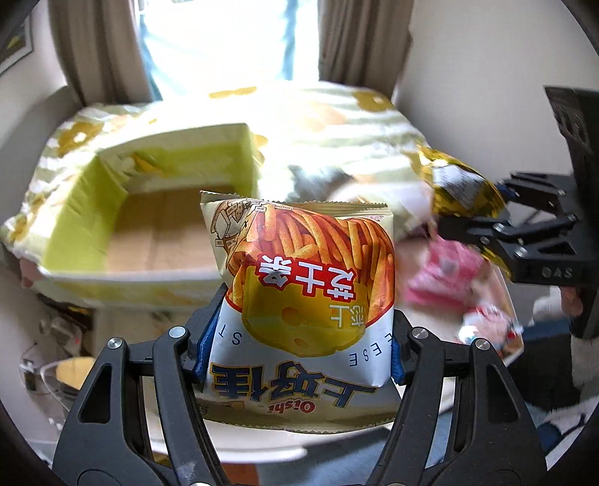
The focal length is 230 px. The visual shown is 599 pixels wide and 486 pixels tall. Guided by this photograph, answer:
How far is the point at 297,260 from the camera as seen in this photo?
0.277 feet

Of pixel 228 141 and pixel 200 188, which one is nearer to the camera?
pixel 228 141

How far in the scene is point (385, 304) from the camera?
85 millimetres

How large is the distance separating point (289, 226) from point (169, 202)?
36.5 centimetres

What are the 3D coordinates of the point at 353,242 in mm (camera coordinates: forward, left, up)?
(92, -22, -5)

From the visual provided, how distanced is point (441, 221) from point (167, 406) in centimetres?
17.5

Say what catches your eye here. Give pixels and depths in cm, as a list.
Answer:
- white Oishi cheese-stick bag (303, 292): 8.0 cm
- pink snack pack (446, 273): 26.6 cm
- open yellow-green cardboard box (157, 221): 34.5 cm

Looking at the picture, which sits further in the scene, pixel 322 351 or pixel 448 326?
pixel 448 326

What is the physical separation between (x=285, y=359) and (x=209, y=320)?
0.033m

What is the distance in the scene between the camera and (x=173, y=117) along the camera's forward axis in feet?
2.784

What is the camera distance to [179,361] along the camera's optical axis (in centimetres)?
6.1

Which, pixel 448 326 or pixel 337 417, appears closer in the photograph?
pixel 337 417

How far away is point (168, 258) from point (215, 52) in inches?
54.05

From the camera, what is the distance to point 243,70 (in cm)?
117.5

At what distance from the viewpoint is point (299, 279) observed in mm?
81

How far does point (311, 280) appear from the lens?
82 millimetres

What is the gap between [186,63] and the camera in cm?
102.7

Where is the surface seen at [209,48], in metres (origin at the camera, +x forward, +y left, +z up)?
(0.991, 0.548, 1.100)
